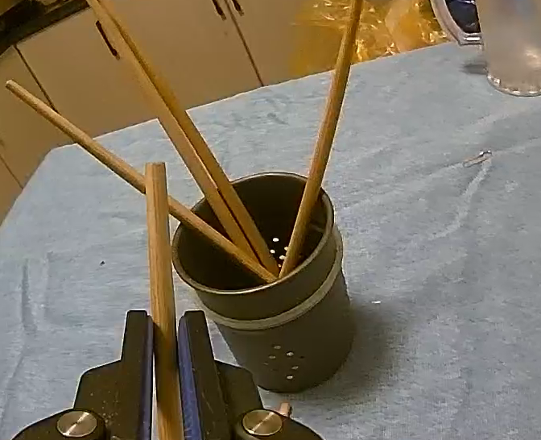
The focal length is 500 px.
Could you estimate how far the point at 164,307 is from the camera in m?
0.118

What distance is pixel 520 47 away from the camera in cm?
38.6

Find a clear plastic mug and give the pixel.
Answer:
[509,3]

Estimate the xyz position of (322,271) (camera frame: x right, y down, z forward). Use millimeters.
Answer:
(24, 24, 227)

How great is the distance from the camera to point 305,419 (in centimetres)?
26.2

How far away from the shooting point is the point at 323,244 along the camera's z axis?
0.218 metres

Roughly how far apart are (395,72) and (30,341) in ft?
1.453

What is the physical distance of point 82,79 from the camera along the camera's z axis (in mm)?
1529

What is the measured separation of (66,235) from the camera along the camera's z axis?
1.532 feet

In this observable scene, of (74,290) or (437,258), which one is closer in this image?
(437,258)

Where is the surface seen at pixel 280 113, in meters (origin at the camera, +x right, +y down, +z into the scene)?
(0.012, -0.111, 0.512)

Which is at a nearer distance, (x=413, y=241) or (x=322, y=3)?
(x=413, y=241)

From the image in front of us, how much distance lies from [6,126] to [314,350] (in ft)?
4.649

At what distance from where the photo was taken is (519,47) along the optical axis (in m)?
0.385

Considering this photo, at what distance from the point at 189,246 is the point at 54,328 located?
0.194 m

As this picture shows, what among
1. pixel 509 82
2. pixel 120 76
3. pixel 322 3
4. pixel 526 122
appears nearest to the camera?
pixel 526 122

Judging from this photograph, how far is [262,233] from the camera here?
27.7cm

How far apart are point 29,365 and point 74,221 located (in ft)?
0.591
